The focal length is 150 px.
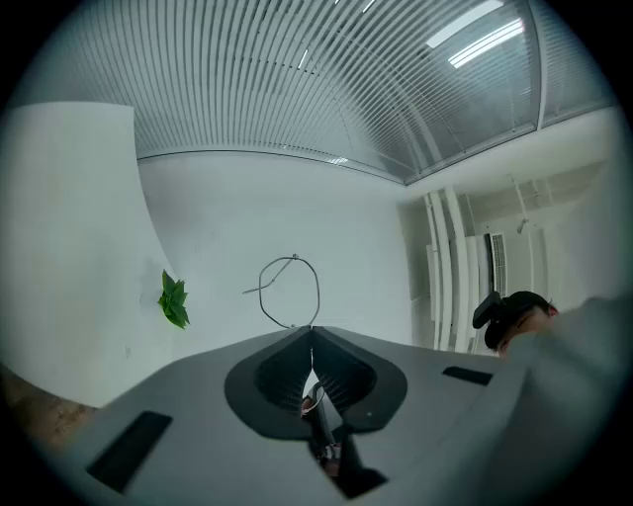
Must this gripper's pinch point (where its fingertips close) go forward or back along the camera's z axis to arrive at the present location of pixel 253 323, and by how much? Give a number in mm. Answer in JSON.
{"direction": "forward", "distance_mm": 292}

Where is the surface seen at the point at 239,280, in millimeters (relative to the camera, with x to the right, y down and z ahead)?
(-232, 84, 410)

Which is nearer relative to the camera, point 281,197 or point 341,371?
point 341,371

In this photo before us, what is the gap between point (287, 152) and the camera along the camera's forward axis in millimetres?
559

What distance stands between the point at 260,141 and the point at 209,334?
0.690m

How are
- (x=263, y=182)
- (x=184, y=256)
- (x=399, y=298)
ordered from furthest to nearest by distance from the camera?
1. (x=399, y=298)
2. (x=263, y=182)
3. (x=184, y=256)

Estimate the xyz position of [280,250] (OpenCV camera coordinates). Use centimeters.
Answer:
(-12.3, -0.5, 48.1)

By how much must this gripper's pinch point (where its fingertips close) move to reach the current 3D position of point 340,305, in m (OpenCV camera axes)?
(0.078, 0.152, 0.433)

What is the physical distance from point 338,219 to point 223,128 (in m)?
0.566

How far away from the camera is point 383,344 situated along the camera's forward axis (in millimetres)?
69

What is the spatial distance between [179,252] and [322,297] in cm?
48.4

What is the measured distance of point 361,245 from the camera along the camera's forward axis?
642 millimetres

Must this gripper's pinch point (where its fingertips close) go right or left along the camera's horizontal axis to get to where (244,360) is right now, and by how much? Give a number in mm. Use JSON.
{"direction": "left", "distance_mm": 41}

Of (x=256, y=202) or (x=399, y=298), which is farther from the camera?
(x=399, y=298)

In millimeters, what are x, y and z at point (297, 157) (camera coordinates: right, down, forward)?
(-90, -410, 582)

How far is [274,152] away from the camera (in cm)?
54.5

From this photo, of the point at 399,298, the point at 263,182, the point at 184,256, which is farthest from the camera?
the point at 399,298

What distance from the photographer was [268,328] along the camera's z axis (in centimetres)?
41.7

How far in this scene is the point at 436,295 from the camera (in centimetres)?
64.7

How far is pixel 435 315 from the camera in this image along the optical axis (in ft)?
2.121

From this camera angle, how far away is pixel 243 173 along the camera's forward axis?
0.469 meters

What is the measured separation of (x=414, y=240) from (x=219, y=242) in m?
1.033

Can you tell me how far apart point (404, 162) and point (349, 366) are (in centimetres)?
91.3

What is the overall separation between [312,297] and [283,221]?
0.922ft

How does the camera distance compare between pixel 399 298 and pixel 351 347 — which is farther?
pixel 399 298

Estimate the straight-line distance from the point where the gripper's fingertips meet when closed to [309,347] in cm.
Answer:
2.6

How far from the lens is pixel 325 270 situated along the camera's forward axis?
0.541 metres
